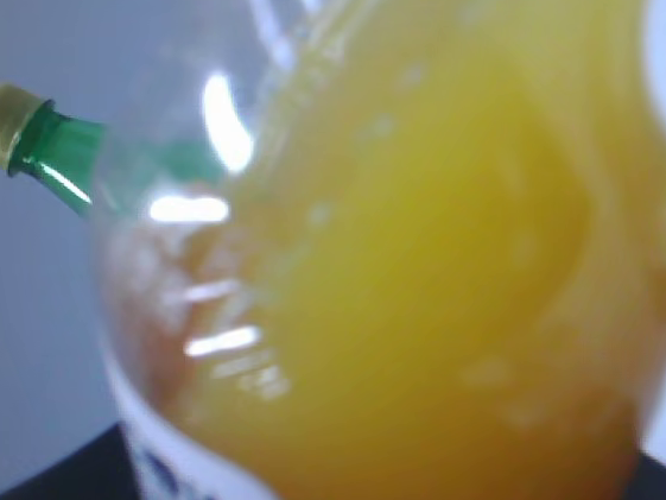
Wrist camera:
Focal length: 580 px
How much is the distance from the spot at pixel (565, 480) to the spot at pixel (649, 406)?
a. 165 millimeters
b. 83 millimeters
a. 165 millimeters
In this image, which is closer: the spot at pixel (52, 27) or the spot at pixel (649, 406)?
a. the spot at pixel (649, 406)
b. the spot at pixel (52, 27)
a. the spot at pixel (649, 406)
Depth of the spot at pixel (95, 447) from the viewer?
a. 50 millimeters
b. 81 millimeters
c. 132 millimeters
b. 81 millimeters
